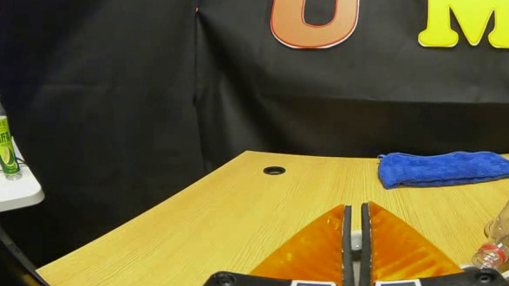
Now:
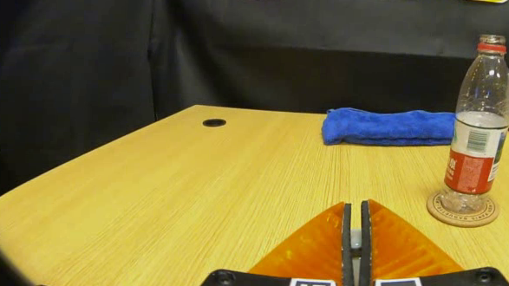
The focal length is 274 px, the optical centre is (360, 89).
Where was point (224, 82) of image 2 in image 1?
[272, 129]
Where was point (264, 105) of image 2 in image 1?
[315, 150]
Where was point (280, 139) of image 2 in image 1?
[344, 187]
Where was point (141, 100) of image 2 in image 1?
[190, 146]
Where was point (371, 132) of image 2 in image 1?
[425, 175]
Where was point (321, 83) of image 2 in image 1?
[370, 130]
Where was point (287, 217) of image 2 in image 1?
hidden
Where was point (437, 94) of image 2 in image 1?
[476, 136]
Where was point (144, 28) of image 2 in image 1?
[187, 73]
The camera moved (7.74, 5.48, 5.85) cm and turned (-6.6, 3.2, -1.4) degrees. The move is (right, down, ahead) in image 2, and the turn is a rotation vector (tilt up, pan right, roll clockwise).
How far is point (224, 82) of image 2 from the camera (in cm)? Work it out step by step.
Same point in image 1: (272, 129)
Lens distortion: too large to triangulate
Estimated depth ≈ 65.1 cm
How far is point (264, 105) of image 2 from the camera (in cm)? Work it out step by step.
Same point in image 1: (315, 150)
Lens distortion: too large to triangulate
Estimated depth ≈ 65.6 cm
